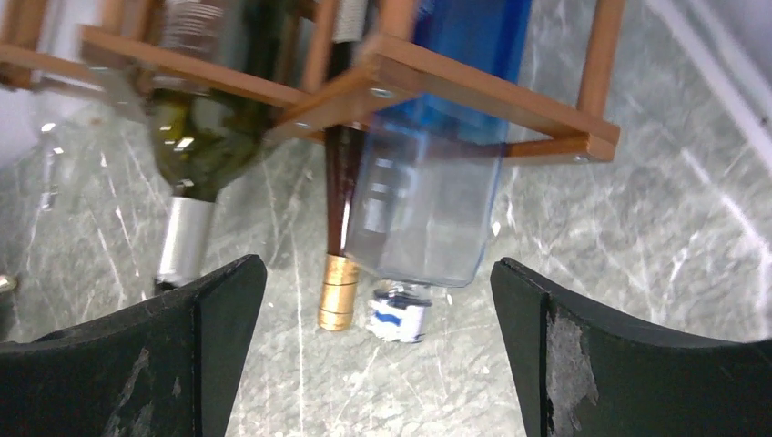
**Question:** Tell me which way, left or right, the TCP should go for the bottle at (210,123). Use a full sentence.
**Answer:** To bring the tool in line with the bottle at (210,123), nudge it left.

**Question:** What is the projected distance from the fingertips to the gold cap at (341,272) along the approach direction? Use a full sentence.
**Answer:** The along-axis distance from the fingertips to the gold cap at (341,272) works out to 8.4 cm.

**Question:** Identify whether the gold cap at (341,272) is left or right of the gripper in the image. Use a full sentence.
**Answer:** To center on the gold cap at (341,272), the arm must translate left.

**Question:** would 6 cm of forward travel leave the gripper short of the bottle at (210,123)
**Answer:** Yes

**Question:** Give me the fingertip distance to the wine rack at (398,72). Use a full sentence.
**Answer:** From the fingertips, the distance to the wine rack at (398,72) comes to 7.1 cm.

